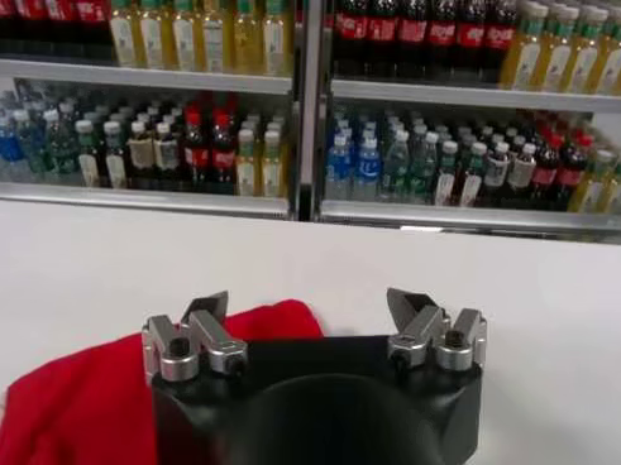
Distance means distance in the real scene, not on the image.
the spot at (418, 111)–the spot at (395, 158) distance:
248 mm
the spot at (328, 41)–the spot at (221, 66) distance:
287 mm
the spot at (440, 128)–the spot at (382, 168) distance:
218 mm
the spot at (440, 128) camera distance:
1207 mm
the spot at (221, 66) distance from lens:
1042 mm
